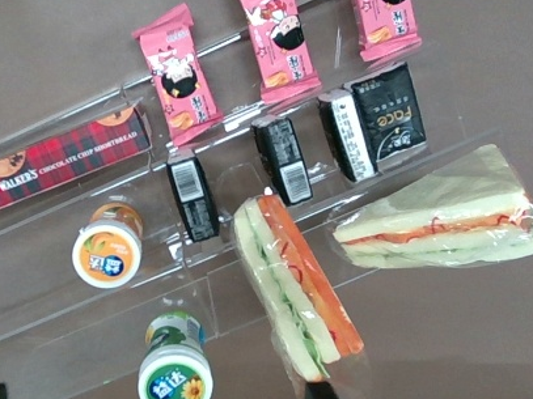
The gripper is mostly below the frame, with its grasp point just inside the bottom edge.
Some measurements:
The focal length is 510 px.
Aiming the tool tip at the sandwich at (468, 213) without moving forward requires 19.7 centimeters to the right and 2.9 centimeters up.
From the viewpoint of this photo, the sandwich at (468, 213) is 34.4 centimeters away.
